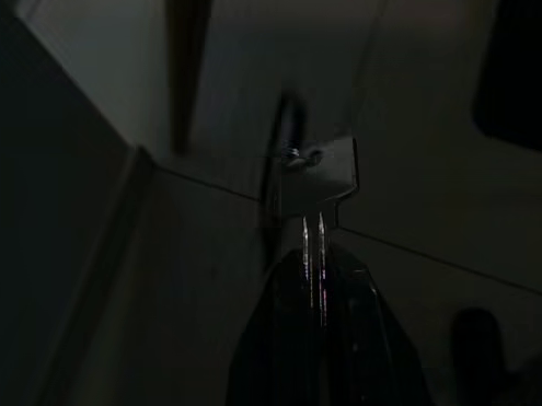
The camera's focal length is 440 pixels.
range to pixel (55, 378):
25 inches
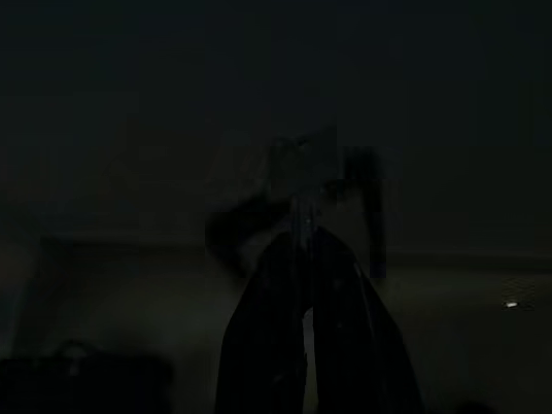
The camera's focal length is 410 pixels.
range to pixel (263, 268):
4 inches
